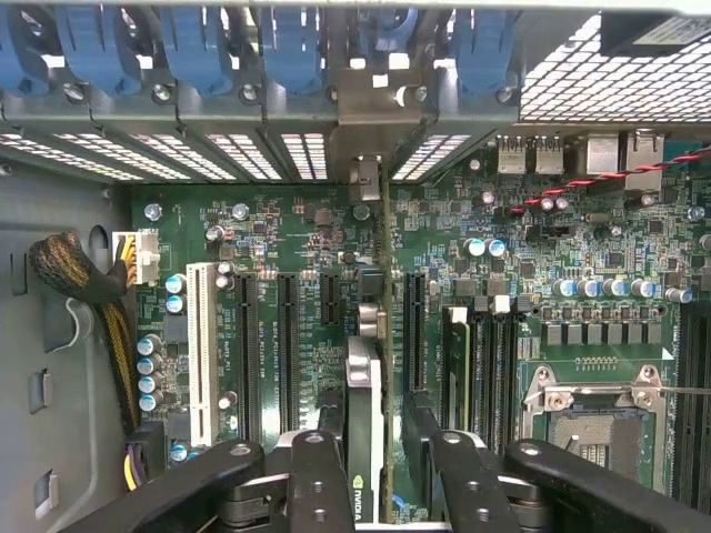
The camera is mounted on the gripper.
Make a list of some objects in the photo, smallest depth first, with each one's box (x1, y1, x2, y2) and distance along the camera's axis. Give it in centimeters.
blue plastic clip: [56, 6, 141, 98], 8.7 cm
blue plastic clip: [159, 7, 233, 97], 8.9 cm
blue plastic clip: [261, 7, 322, 95], 9.1 cm
blue plastic clip: [451, 9, 515, 97], 9.1 cm
white PCI slot: [187, 263, 219, 446], 20.0 cm
cylindrical capacitor: [164, 273, 187, 294], 20.5 cm
cylindrical capacitor: [166, 294, 187, 314], 20.6 cm
cylindrical capacitor: [137, 334, 162, 356], 20.8 cm
cylindrical capacitor: [137, 354, 162, 375], 20.8 cm
cylindrical capacitor: [139, 390, 163, 412], 20.9 cm
black expansion slot: [403, 273, 425, 391], 21.0 cm
black memory slot: [278, 273, 300, 433], 21.2 cm
cylindrical capacitor: [218, 391, 238, 410], 21.2 cm
cylindrical capacitor: [552, 279, 575, 298], 21.4 cm
cylindrical capacitor: [577, 280, 599, 298], 21.4 cm
cylindrical capacitor: [602, 279, 627, 298], 21.4 cm
black expansion slot: [234, 273, 262, 442], 21.5 cm
cylindrical capacitor: [630, 279, 654, 298], 21.6 cm
cylindrical capacitor: [664, 288, 693, 304], 22.0 cm

